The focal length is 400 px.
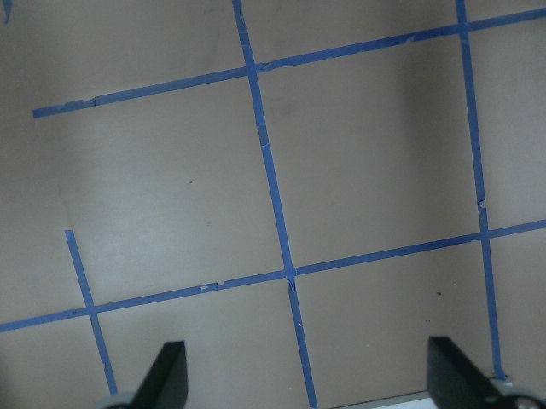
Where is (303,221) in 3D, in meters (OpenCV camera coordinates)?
(0.034, 0.021, 0.471)

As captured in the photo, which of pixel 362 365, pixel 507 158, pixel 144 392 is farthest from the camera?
pixel 362 365

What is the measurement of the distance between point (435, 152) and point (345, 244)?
0.149m

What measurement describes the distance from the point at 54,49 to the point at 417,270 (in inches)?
19.21

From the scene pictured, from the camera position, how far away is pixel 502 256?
1.582 feet

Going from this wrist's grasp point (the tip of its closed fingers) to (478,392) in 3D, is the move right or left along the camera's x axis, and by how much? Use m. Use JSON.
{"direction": "right", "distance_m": 0.044}

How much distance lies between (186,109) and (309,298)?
267mm

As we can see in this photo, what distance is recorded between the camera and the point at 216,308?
19.22 inches

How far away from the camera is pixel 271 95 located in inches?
17.51

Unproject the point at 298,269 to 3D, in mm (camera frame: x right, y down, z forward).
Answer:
(28, 79, 481)

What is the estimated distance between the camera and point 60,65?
1.430 ft

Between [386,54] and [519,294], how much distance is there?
0.336 m

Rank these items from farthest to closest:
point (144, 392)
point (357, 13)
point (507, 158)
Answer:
point (507, 158) → point (357, 13) → point (144, 392)

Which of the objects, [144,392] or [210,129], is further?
[210,129]

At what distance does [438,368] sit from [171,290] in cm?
39.6

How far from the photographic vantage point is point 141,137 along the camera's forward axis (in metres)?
0.451

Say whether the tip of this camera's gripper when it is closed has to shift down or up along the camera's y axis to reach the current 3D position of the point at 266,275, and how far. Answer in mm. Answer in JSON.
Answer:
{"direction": "down", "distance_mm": 29}

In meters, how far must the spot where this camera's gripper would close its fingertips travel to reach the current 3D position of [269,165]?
0.316

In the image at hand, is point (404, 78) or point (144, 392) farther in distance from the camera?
point (404, 78)

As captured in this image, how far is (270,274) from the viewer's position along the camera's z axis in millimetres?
482

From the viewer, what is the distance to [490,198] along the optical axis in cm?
47.0

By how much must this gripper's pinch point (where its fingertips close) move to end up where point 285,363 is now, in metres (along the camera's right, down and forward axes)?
(0.002, 0.144, 0.343)

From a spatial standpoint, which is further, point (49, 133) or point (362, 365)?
point (362, 365)

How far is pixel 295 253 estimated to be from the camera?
1.567ft

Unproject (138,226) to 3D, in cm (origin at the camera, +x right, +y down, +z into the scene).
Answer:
(-16.1, 2.6, 46.9)

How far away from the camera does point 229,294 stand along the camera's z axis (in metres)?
0.485

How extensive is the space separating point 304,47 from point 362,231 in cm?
22.1
